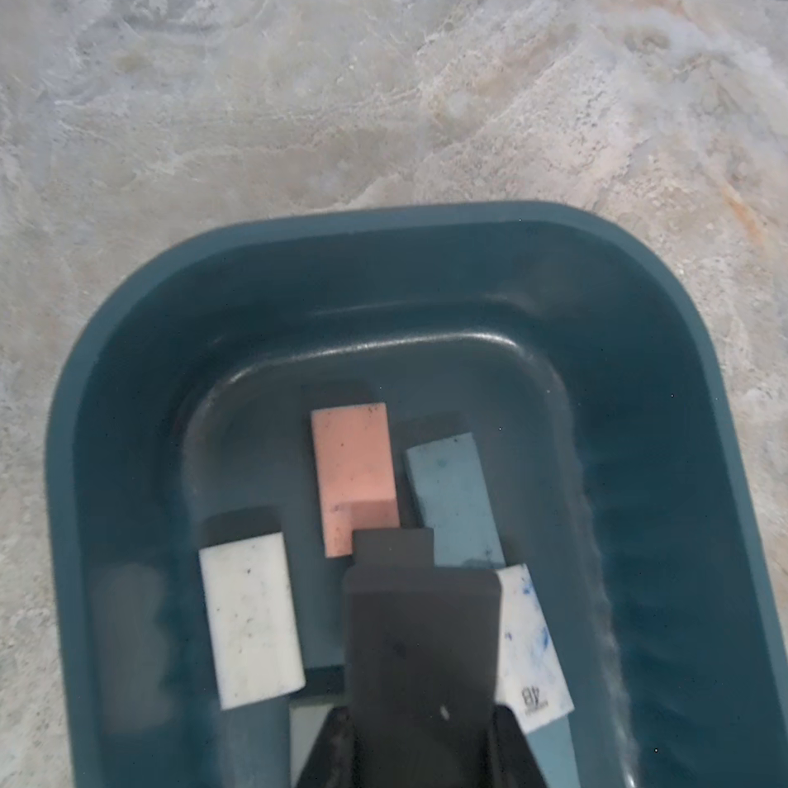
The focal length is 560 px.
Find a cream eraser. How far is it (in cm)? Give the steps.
Position in the image: (243, 571)
Opposite edges: (209, 627), (294, 615)
Apparent size = √((294 − 209)² + (627 − 615)²) = 86 px
True size ≈ 2.4 cm
Distance from the camera = focal length × true size / apparent size = 560 × 2.4 / 86 = 15.6 cm
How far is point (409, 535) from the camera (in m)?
0.170
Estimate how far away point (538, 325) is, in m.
0.196
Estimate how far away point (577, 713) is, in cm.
19.3
